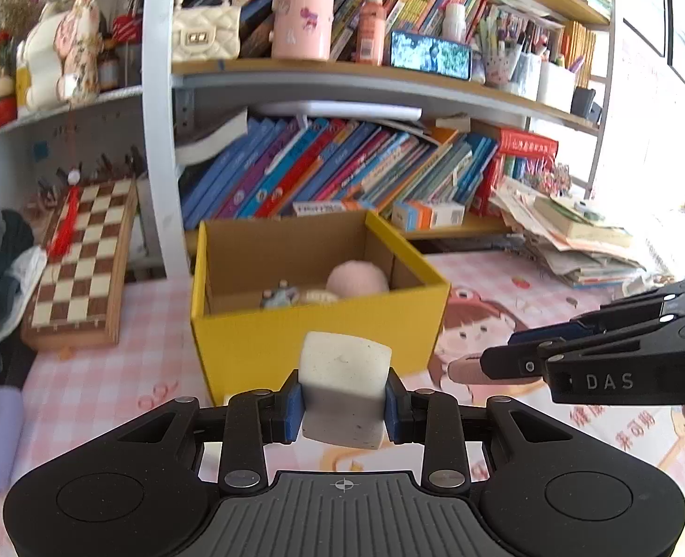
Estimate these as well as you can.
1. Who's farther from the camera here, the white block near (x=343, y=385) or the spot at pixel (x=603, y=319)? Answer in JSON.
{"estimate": "spot at pixel (x=603, y=319)"}
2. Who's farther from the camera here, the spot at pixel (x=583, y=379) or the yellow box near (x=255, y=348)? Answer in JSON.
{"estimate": "yellow box near (x=255, y=348)"}
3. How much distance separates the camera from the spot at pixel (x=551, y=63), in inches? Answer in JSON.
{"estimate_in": 20.0}
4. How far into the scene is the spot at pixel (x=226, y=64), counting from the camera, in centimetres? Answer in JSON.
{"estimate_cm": 40.0}
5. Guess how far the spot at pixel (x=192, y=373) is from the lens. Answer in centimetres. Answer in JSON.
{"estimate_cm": 35.4}
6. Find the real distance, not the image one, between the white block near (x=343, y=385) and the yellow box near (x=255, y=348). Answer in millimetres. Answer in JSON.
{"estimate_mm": 179}
